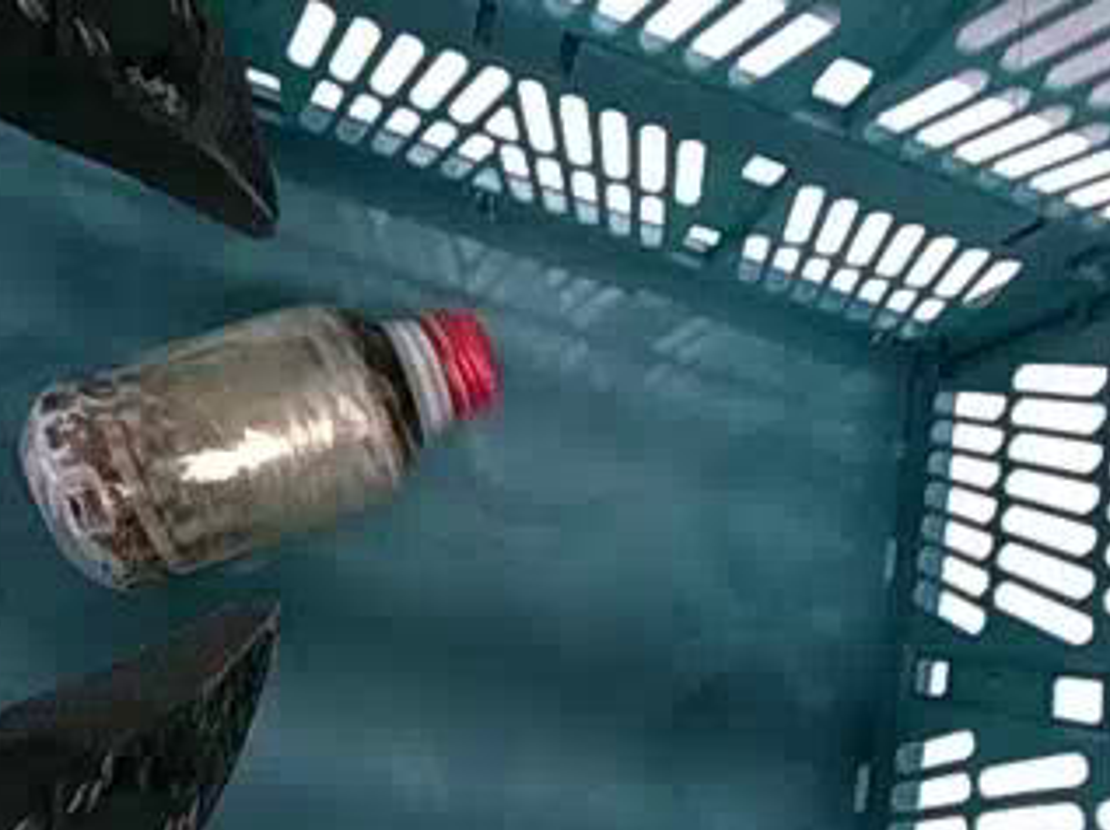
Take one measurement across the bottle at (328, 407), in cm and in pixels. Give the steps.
True size ~ 14.0 cm
Opposite edges: (37, 505), (493, 353)
Size in pixels = sqrt((493 - 37)**2 + (505 - 353)**2) = 481 px
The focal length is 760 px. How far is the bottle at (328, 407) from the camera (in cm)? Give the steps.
Distance = focal length * true size / size in pixels = 760 * 14.0 / 481 = 22.1 cm
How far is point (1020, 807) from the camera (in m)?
0.24
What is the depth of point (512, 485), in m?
0.30
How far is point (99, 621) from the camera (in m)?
0.26
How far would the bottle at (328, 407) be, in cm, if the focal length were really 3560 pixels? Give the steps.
Distance = focal length * true size / size in pixels = 3560 * 14.0 / 481 = 103.6 cm
